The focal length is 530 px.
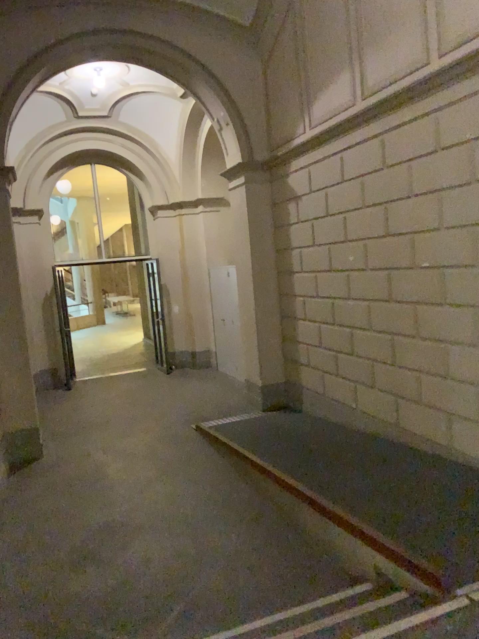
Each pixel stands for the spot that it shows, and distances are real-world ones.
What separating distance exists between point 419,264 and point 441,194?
0.58 meters

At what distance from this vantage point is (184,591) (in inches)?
125

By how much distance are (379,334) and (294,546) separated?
210 centimetres

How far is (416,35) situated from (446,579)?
143 inches

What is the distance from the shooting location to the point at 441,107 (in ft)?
12.3

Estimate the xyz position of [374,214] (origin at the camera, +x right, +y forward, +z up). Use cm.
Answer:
(118, 468, 91)

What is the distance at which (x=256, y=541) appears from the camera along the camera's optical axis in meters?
3.67

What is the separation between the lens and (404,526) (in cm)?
301

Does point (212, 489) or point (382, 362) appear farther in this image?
point (382, 362)

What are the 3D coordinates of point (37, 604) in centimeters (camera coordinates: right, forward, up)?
(-122, 319, -172)

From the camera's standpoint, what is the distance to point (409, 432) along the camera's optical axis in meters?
4.55

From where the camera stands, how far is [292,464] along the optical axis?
14.8 feet

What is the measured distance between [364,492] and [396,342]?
57.7 inches

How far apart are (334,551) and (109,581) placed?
1.42 meters

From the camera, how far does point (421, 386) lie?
4316 millimetres

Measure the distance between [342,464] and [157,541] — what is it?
5.07 feet

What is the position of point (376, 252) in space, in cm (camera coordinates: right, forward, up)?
(121, 472, 58)

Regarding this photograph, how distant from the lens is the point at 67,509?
4.38 meters

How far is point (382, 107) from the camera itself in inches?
172
